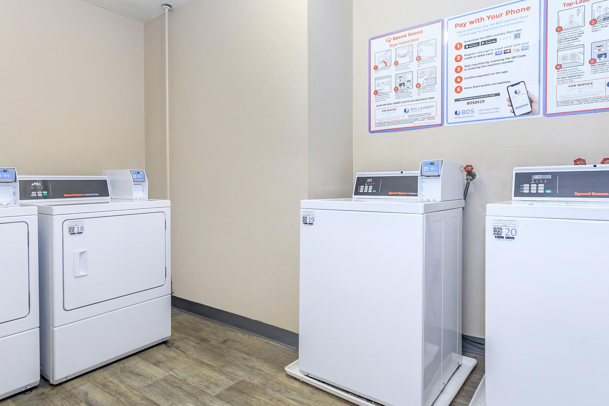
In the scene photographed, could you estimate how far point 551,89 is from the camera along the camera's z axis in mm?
1872

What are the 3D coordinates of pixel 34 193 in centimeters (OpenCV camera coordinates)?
(-157, -6, 217)

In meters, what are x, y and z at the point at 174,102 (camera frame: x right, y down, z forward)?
(-1.03, -0.80, 2.91)

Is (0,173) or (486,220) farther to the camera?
(0,173)

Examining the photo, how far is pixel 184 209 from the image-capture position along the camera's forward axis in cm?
289

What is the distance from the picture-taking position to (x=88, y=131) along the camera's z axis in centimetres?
284

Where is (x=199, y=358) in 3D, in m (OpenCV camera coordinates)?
(-0.60, 0.88, 2.14)

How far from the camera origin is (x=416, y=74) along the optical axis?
88.7 inches

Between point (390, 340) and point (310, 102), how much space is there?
1.33 metres

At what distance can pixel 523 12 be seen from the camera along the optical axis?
1.92 metres

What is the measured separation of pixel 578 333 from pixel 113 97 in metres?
3.25

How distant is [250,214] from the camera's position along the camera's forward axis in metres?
2.44

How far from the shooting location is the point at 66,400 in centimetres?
173

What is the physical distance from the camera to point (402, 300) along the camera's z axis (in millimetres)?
1557

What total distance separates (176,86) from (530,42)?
239cm

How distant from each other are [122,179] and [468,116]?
219 centimetres

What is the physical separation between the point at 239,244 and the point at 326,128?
97 cm

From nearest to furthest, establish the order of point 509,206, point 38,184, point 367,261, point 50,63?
point 509,206, point 367,261, point 38,184, point 50,63

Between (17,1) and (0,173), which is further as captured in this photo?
(17,1)

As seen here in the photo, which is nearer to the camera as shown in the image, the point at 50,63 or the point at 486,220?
the point at 486,220

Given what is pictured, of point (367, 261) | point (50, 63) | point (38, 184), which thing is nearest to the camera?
point (367, 261)

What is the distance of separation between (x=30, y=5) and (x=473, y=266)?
10.9 feet

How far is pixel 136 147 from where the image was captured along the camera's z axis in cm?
315
